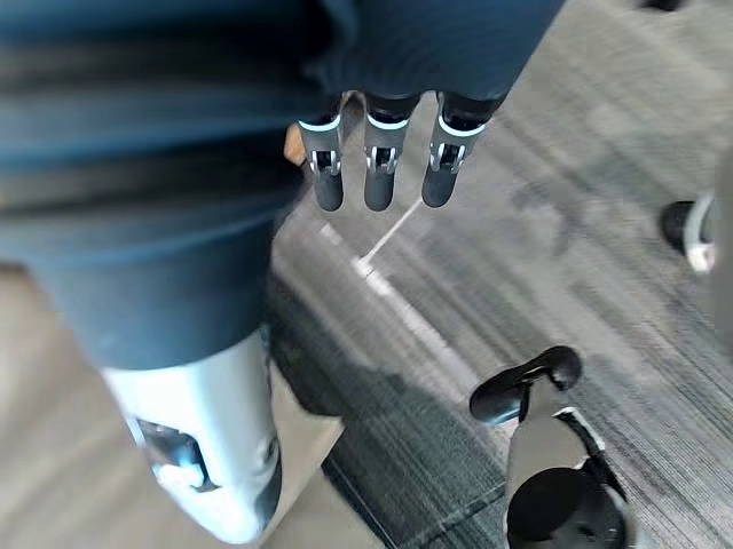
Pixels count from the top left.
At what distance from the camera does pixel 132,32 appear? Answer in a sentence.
The range from the camera to pixel 132,32 is 3.8 cm.
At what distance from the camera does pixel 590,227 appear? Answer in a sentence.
The range from the camera to pixel 590,227 is 52.7 cm.
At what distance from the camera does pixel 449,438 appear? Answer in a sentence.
The range from the camera to pixel 449,438 is 57.9 cm.
